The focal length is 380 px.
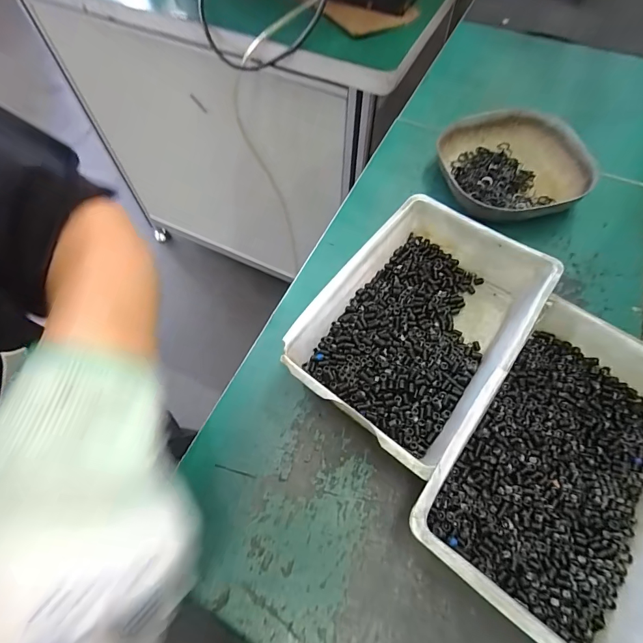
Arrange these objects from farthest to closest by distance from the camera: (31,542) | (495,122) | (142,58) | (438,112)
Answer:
(142,58)
(438,112)
(495,122)
(31,542)

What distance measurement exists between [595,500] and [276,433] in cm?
22.8

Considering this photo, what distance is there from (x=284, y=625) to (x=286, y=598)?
0.046ft

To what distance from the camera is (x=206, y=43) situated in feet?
1.915

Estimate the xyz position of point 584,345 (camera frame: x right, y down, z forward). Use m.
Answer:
(0.203, 0.019, 0.297)

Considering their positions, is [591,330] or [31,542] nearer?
[31,542]

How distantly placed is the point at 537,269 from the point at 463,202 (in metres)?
0.112

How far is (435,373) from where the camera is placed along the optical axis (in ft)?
0.999

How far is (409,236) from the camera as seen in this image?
0.367 meters

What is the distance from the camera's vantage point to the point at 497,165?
42.0 centimetres

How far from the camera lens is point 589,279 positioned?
0.360m

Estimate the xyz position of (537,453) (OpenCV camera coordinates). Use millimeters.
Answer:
(152, 93, 270)

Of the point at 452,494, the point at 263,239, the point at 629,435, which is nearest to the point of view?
the point at 452,494

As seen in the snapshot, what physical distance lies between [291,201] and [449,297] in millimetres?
518

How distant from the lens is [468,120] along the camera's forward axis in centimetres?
42.7

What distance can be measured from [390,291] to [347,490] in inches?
6.51

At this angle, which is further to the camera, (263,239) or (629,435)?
(263,239)

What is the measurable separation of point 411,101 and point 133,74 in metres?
0.581

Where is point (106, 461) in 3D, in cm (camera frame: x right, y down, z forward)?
(-8.2, 5.4, 14.7)

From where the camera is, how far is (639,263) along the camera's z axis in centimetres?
36.5

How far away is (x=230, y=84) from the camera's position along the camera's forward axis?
650 millimetres

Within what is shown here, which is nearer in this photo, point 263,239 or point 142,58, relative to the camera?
point 142,58

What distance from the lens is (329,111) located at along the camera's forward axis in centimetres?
61.7
